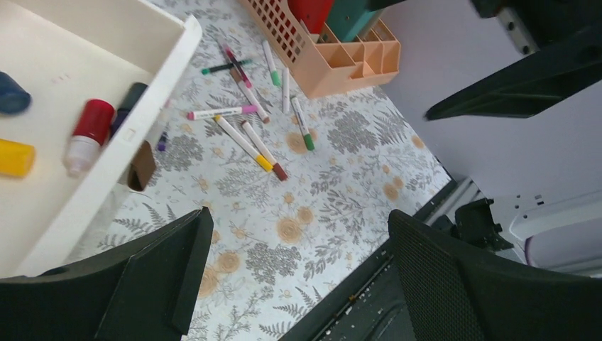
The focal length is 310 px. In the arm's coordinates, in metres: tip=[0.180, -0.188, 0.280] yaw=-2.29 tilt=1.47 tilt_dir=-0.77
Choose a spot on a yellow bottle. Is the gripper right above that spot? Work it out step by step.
Yellow bottle: at (18, 153)
Where the gripper would land: (186, 305)
Gap right in the image ≈ -0.148 m
Gap up in the image ≈ 0.049 m
Image right, in the arm's axes = (cos(yaw), sin(yaw)) = (cos(-2.29), sin(-2.29)) = (-0.659, -0.752)
Image up, in the arm's axes = (-sin(yaw), cos(yaw)) = (0.752, -0.659)
Move = gap right × image right + gap up × image up = -0.148 × (-0.659, -0.752) + 0.049 × (0.752, -0.659) = (0.134, 0.079) m
Goal = tip + move = (0.180, -0.188) + (0.134, 0.079) = (0.314, -0.109) m
Length of the move = √(0.134² + 0.079²) = 0.156 m
Lined up (within 0.02 m)? 0.156 ≥ 0.02, so no
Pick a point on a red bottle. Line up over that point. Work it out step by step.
Red bottle: at (91, 133)
Where the gripper would land: (186, 305)
Gap right in the image ≈ -0.117 m
Gap up in the image ≈ 0.076 m
Image right, in the arm's axes = (cos(yaw), sin(yaw)) = (cos(-2.29), sin(-2.29)) = (-0.659, -0.752)
Image up, in the arm's axes = (-sin(yaw), cos(yaw)) = (0.752, -0.659)
Move = gap right × image right + gap up × image up = -0.117 × (-0.659, -0.752) + 0.076 × (0.752, -0.659) = (0.134, 0.038) m
Goal = tip + move = (0.180, -0.188) + (0.134, 0.038) = (0.314, -0.150) m
Length of the move = √(0.134² + 0.038²) = 0.139 m
Lined up before moving (within 0.02 m)? 0.139 ≥ 0.02, so no
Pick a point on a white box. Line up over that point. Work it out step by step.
White box: at (84, 46)
Where the gripper would land: (186, 305)
Gap right in the image ≈ -0.155 m
Gap up in the image ≈ 0.170 m
Image right, in the arm's axes = (cos(yaw), sin(yaw)) = (cos(-2.29), sin(-2.29)) = (-0.659, -0.752)
Image up, in the arm's axes = (-sin(yaw), cos(yaw)) = (0.752, -0.659)
Move = gap right × image right + gap up × image up = -0.155 × (-0.659, -0.752) + 0.170 × (0.752, -0.659) = (0.230, 0.005) m
Goal = tip + move = (0.180, -0.188) + (0.230, 0.005) = (0.410, -0.183) m
Length of the move = √(0.230² + 0.005²) = 0.230 m
Lined up before moving (within 0.02 m)? 0.230 ≥ 0.02, so no
